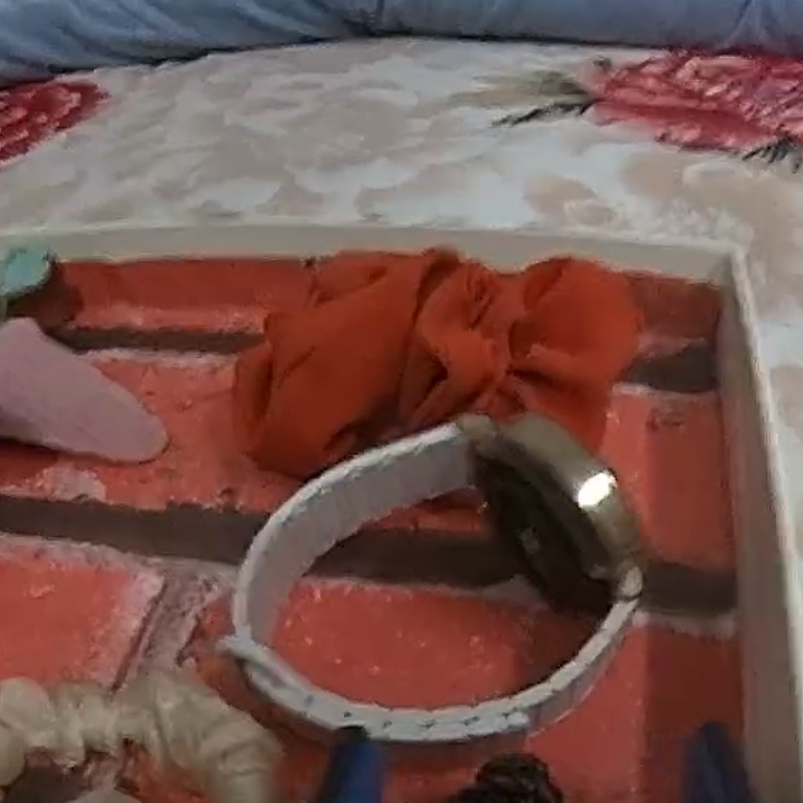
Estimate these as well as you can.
1. Suppose the camera were aimed squarely at the orange scrunchie. Which way, right or left, should it pan to center the white-strap watch?
right
2. If a crop mistakenly cut the white-strap watch out of the photo, which half was kept, right or left?
left
